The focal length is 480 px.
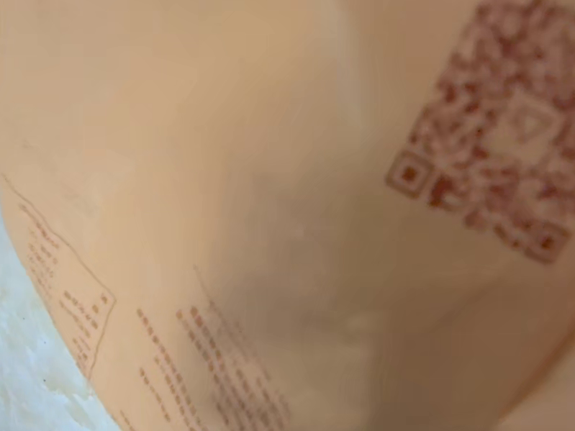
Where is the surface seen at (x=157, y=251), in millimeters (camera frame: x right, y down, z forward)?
(-28, 8, 106)

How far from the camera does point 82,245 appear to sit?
0.418 feet

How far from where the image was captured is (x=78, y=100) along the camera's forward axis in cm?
10.9

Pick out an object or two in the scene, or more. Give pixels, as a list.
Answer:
- kraft pouch (297, 140)

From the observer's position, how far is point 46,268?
0.144 metres

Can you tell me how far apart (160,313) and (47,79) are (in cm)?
5.6

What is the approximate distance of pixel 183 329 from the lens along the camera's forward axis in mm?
106

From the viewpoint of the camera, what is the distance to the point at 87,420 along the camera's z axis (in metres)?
0.264

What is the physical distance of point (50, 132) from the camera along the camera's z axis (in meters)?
0.119

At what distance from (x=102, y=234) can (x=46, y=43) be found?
41 millimetres

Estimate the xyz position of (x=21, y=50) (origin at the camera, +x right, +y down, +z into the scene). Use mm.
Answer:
(-61, -36, 117)

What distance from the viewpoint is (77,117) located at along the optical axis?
0.111 meters

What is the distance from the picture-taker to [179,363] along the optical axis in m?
0.110
